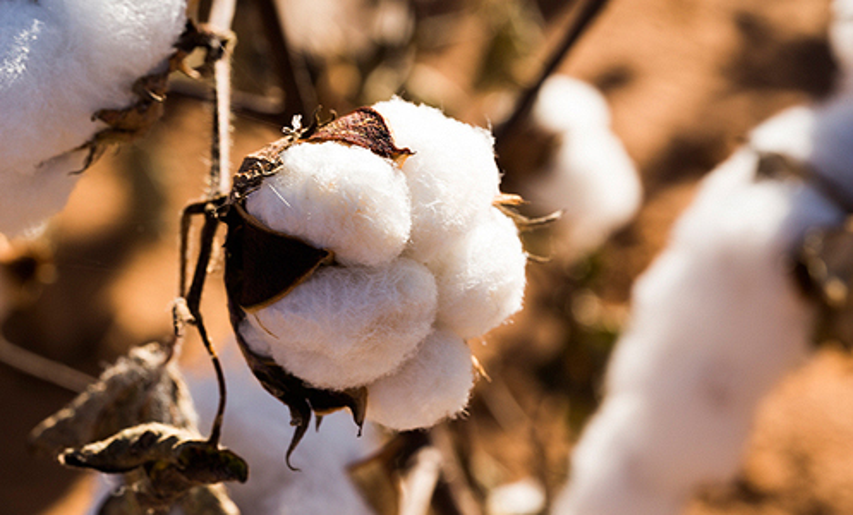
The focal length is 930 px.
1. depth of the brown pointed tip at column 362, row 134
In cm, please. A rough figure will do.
18 centimeters.
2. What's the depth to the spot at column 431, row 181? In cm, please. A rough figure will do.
18 centimeters.
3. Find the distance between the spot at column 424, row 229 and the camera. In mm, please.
183 millimeters.
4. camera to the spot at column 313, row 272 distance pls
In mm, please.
177 millimeters.
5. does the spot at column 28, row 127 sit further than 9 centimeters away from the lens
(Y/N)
Y.
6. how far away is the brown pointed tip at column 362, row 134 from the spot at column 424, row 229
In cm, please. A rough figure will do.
2 centimeters.
